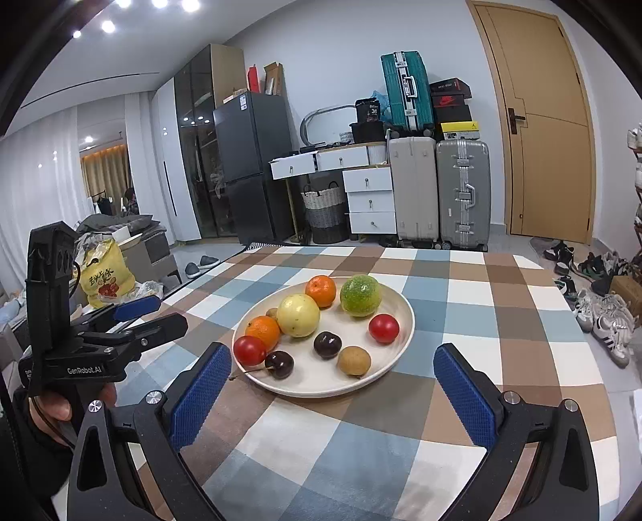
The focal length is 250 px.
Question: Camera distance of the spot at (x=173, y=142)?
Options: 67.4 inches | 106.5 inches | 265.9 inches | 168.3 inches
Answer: 106.5 inches

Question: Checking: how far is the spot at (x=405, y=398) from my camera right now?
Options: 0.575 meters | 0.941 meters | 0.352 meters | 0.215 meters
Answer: 0.215 meters

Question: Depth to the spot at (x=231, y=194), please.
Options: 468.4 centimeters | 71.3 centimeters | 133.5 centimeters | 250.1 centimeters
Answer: 250.1 centimeters

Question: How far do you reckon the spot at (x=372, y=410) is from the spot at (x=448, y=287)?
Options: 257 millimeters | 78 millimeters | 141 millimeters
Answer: 257 millimeters

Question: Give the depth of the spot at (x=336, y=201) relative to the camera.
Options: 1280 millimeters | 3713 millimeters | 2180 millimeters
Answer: 2180 millimeters

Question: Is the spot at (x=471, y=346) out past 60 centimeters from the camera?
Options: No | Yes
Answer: No

